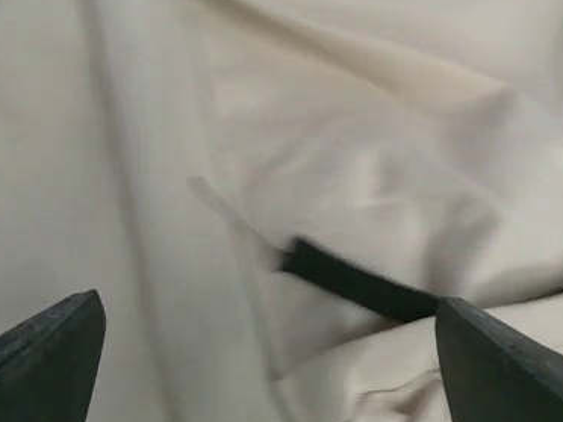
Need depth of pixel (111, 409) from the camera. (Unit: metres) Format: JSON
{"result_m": 0.16}

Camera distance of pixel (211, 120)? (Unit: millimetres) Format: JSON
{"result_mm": 185}

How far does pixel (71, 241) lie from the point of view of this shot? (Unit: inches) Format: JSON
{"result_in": 7}

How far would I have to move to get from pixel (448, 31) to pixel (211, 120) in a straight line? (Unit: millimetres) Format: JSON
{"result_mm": 95}

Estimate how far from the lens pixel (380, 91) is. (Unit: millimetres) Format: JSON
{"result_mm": 203}

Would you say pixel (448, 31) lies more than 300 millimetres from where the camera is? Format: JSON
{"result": false}

